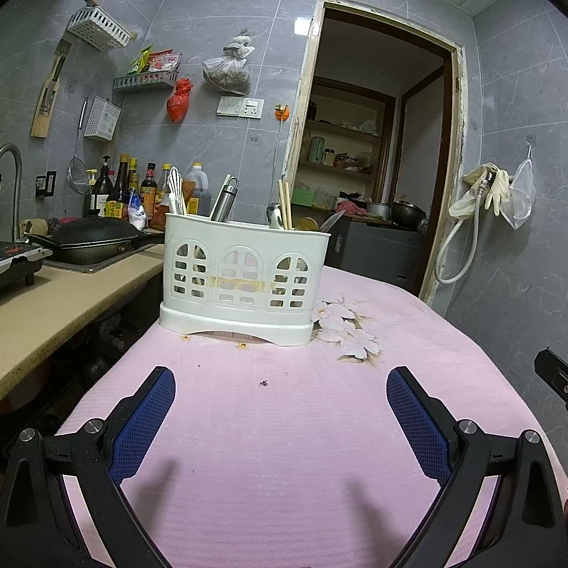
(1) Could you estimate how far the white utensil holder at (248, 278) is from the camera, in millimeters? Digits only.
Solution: 273
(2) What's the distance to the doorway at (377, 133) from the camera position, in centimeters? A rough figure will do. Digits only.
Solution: 192
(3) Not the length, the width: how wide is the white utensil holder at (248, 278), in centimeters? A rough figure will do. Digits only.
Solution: 11
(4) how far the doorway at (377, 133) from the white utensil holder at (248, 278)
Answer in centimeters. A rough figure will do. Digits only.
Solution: 234
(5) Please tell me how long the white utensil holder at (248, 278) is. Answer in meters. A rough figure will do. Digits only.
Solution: 0.17
